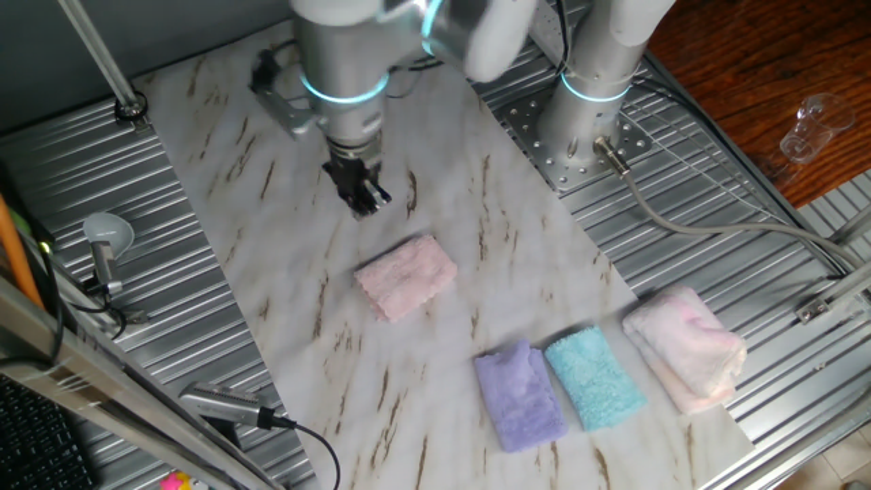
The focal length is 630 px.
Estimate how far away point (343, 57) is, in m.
0.67
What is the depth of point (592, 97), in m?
1.08
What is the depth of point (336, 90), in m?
0.71
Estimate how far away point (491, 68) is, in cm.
69.6
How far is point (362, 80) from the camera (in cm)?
70.3
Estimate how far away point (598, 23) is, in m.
0.96
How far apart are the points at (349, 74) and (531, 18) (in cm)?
21.2
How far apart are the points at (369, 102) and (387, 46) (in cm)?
7.8
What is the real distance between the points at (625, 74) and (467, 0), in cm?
46.0
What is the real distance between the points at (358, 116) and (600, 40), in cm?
44.6
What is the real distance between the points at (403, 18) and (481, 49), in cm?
8.9
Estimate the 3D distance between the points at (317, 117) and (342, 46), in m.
0.14
